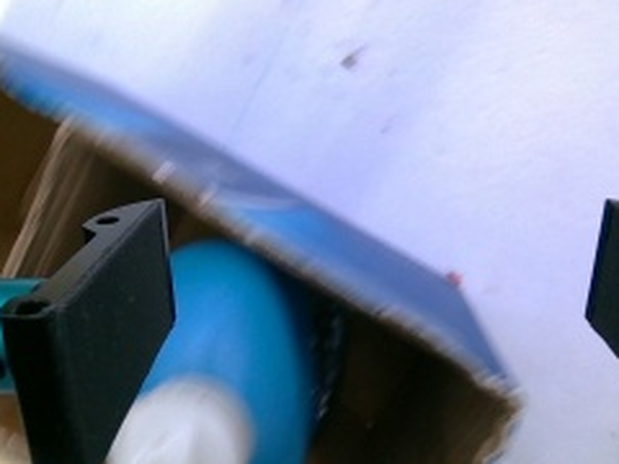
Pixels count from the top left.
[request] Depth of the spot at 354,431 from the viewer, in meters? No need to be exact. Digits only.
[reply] 0.31
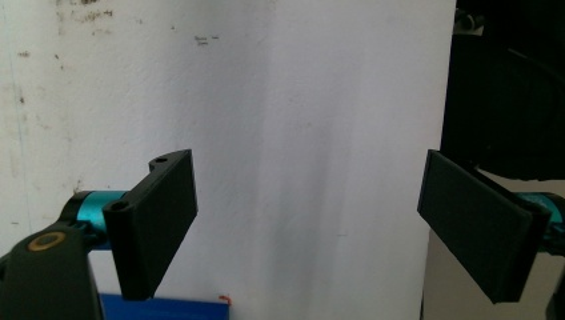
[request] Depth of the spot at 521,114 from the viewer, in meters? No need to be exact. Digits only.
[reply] 0.29
